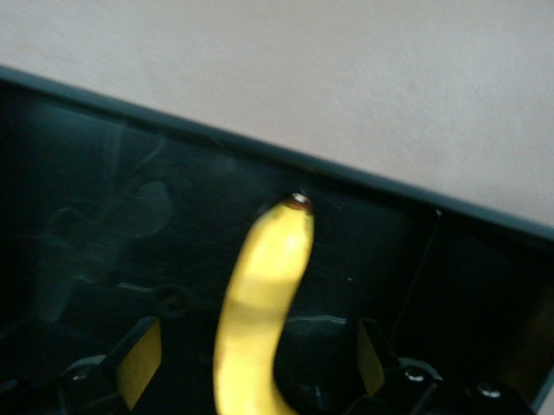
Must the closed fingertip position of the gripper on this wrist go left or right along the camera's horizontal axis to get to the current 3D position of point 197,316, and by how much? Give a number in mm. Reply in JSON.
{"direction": "left", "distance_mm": 44}

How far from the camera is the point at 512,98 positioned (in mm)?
196

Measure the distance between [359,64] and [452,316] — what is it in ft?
0.55

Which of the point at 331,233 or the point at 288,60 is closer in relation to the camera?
the point at 288,60

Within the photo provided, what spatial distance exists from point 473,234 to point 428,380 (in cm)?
13.3

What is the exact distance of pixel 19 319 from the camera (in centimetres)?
21.7

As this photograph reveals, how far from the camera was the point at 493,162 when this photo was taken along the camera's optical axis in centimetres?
20.3

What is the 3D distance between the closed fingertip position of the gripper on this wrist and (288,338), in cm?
6.7

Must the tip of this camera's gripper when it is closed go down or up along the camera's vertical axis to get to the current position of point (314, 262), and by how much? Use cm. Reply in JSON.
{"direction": "up", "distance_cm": 3.0}

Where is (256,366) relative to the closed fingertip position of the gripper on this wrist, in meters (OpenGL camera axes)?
(-0.002, -0.024, -0.021)

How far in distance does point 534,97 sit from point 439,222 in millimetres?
91

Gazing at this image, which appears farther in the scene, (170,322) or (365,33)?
(170,322)

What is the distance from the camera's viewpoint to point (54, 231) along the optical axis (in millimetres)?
209

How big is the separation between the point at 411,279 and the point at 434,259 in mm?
19

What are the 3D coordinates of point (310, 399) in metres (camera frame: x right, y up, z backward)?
(0.021, -0.132, -0.234)

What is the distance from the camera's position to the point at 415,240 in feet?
0.69

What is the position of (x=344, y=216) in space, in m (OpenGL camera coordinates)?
(0.040, -0.003, -0.208)

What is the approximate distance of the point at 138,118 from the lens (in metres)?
0.19

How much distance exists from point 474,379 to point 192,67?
0.861 ft

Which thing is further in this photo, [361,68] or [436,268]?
[436,268]

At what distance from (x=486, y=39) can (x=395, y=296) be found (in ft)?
0.53

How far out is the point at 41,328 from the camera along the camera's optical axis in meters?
0.22

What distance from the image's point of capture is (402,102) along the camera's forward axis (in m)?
0.20

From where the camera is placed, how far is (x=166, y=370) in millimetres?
229

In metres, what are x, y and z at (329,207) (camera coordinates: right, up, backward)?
(0.031, 0.003, -0.207)
